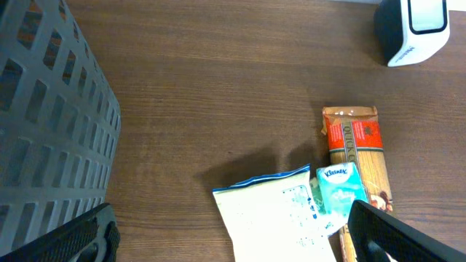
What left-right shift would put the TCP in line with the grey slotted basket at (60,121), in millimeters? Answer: left by 139 millimeters
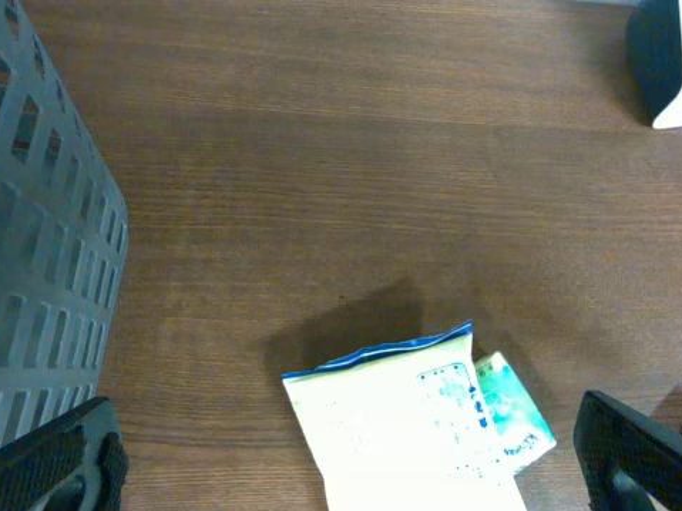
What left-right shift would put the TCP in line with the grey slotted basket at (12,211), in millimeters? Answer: left by 138 millimeters
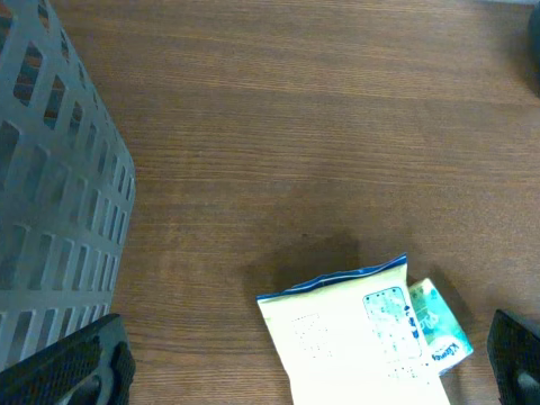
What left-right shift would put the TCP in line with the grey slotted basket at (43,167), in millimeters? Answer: left by 138 millimeters
